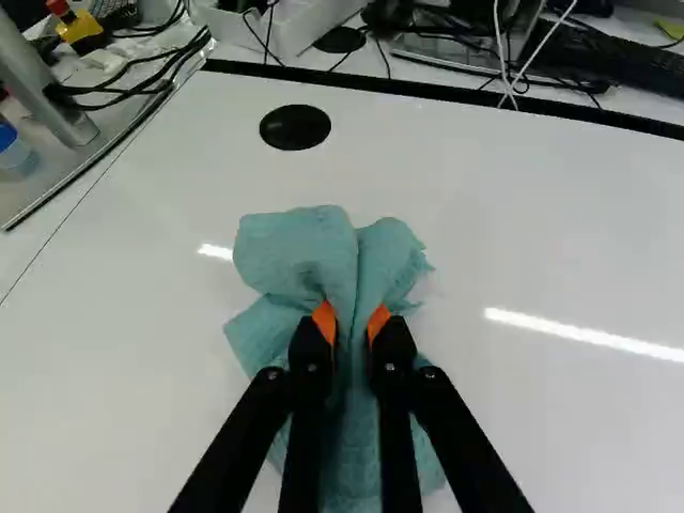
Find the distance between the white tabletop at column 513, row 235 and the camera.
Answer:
Depth: 23.9 centimetres.
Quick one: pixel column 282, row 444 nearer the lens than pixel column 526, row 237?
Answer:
Yes
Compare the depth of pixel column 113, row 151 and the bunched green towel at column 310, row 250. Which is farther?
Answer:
I think pixel column 113, row 151.
